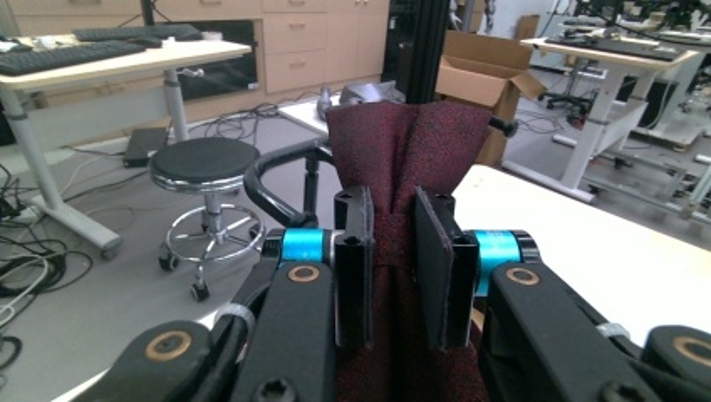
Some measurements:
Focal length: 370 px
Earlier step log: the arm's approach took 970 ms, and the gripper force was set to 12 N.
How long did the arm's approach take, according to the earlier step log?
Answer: The arm's approach took 970 ms.
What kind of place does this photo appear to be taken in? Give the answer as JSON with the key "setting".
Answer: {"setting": "an indoor lab or workshop"}
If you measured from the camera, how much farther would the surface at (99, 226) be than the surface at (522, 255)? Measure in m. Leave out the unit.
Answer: 1.24
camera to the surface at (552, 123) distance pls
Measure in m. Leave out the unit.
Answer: 2.94
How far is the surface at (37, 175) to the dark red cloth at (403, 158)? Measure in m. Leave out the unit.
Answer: 1.67
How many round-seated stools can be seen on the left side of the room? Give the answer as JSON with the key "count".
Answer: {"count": 1}
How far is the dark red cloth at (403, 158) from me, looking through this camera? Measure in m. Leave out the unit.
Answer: 0.12
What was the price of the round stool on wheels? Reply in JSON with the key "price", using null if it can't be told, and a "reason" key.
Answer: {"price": null, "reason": "The price can't be told from the photo."}
